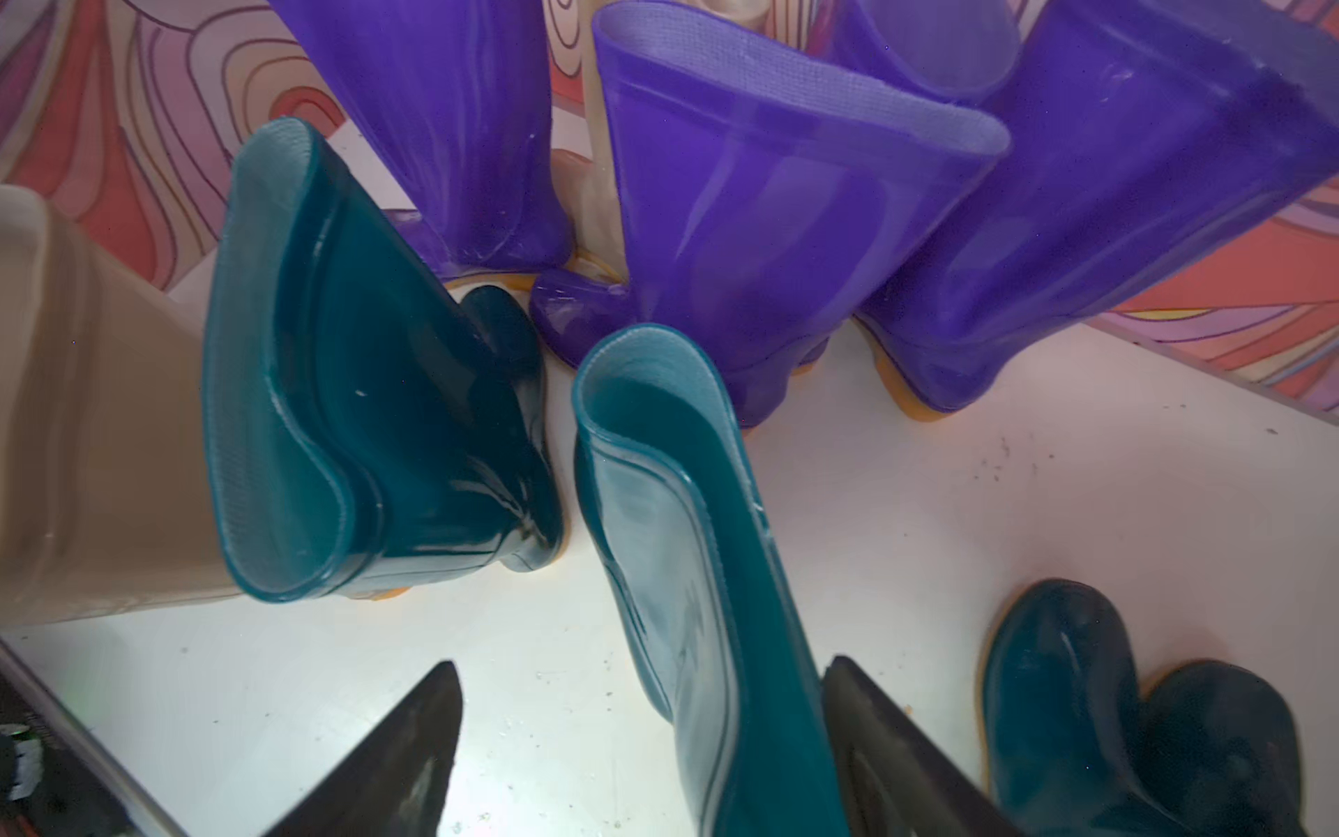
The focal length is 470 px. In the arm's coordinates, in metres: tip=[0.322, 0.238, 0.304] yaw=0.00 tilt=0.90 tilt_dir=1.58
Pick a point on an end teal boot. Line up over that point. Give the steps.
End teal boot: at (671, 503)
Where the gripper would land: (653, 661)
Error right in the picture ~ 0.007 m
Error up in the picture ~ 0.045 m
Picture right, in the arm's axes = (cos(yaw), sin(yaw)) = (cos(0.00), sin(0.00)) = (1.000, 0.000)
Picture up, in the arm's axes = (-sin(yaw), cos(yaw)) = (0.000, 1.000)
Move = error right * picture right + error up * picture up = 0.007 * (1.000, 0.000) + 0.045 * (0.000, 1.000) = (0.007, 0.045) m
Goal = tip + move = (0.322, 0.238) + (0.007, 0.045) = (0.329, 0.283) m
Distance to move = sqrt(0.007**2 + 0.045**2) = 0.046 m
Already lined up (within 0.02 m)? 0.046 >= 0.02, so no
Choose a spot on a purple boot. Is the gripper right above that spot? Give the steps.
Purple boot: at (788, 169)
Where the gripper would land: (653, 661)
Error right in the picture ~ 0.060 m
Error up in the picture ~ 0.187 m
Picture right, in the arm's axes = (cos(yaw), sin(yaw)) = (cos(0.00), sin(0.00)) = (1.000, 0.000)
Picture up, in the arm's axes = (-sin(yaw), cos(yaw)) = (0.000, 1.000)
Move = error right * picture right + error up * picture up = 0.060 * (1.000, 0.000) + 0.187 * (0.000, 1.000) = (0.060, 0.187) m
Goal = tip + move = (0.322, 0.238) + (0.060, 0.187) = (0.382, 0.425) m
Distance to move = sqrt(0.060**2 + 0.187**2) = 0.196 m
Lined up (within 0.02 m)? 0.196 >= 0.02, so no
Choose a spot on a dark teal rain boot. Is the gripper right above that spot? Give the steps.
Dark teal rain boot: at (1057, 678)
Where the gripper would land: (653, 661)
Error right in the picture ~ 0.260 m
Error up in the picture ~ -0.006 m
Picture right, in the arm's axes = (cos(yaw), sin(yaw)) = (cos(0.00), sin(0.00)) = (1.000, 0.000)
Picture up, in the arm's axes = (-sin(yaw), cos(yaw)) = (0.000, 1.000)
Move = error right * picture right + error up * picture up = 0.260 * (1.000, 0.000) + (-0.006) * (0.000, 1.000) = (0.260, -0.006) m
Goal = tip + move = (0.322, 0.238) + (0.260, -0.006) = (0.582, 0.232) m
Distance to move = sqrt(0.260**2 + (-0.006)**2) = 0.260 m
Lined up (within 0.02 m)? 0.260 >= 0.02, so no
